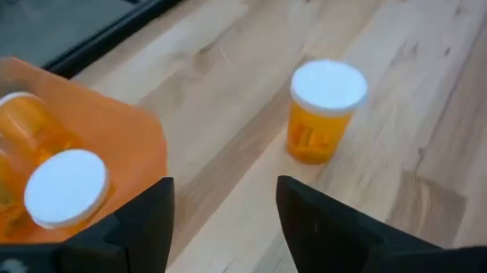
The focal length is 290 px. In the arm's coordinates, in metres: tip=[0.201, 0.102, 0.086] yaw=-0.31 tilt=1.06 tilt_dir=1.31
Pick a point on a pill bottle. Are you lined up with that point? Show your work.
Pill bottle: pixel (329, 88)
Where the gripper would land if lowered vertically: (231, 270)
Gap right in the picture ≈ 0.067 m
Gap up in the picture ≈ 0.086 m
Picture right, in the arm's axes = (cos(yaw), sin(yaw)) = (cos(-0.31), sin(-0.31)) = (0.952, -0.305)
Picture up, in the arm's axes = (-sin(yaw), cos(yaw)) = (0.305, 0.952)
Move = gap right × picture right + gap up × picture up = 0.067 × (0.952, -0.305) + 0.086 × (0.305, 0.952) = (0.090, 0.061) m
Target = tip + move = (0.201, 0.102) + (0.090, 0.061) = (0.291, 0.163) m
Length of the move = √(0.090² + 0.061²) = 0.109 m
Lined up (within 0.02 m)? 0.109 ≥ 0.02, so no
